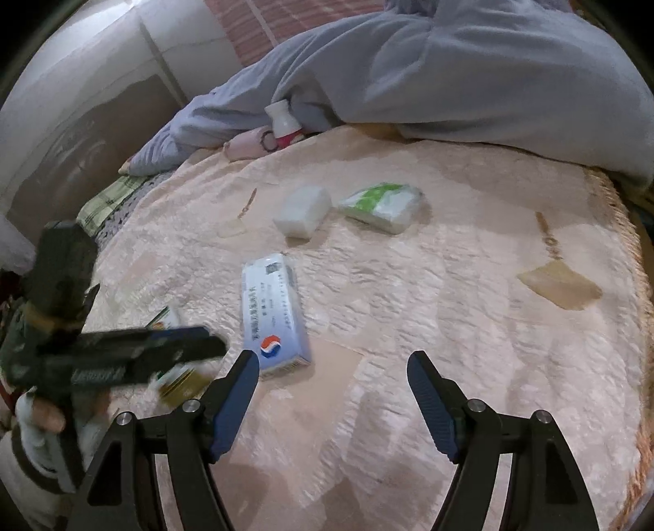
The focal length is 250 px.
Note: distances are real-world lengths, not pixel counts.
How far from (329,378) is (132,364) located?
0.128 metres

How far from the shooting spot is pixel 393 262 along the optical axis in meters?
0.202

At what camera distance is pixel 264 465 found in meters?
0.135

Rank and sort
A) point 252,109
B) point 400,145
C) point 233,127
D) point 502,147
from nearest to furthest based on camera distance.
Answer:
point 502,147 → point 400,145 → point 252,109 → point 233,127

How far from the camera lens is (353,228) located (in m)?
0.244

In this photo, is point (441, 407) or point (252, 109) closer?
point (441, 407)

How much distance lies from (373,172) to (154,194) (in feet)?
2.114

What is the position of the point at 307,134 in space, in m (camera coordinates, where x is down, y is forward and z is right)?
(-0.269, 0.375, -0.037)

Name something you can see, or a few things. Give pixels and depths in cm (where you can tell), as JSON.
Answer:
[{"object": "spread", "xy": [630, 266]}, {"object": "long white-and-blue box", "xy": [274, 315], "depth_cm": 19.2}, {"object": "white block", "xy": [303, 210], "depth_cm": 24.4}, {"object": "white-and-pink bottle", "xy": [282, 123], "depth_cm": 35.0}, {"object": "grey-lavender duvet", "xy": [470, 74]}, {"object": "green-and-white packet", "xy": [382, 206], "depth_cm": 21.6}]

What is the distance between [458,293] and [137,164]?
136.4cm

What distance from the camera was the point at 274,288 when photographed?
20.8 centimetres

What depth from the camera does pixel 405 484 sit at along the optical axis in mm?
102

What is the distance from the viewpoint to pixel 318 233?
0.259 m

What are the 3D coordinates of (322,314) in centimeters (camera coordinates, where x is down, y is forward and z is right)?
(2.0, 20.0, -0.5)

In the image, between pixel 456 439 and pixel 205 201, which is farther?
pixel 205 201

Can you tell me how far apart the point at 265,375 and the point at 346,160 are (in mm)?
293

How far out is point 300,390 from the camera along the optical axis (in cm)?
16.5

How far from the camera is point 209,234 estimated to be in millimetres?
343
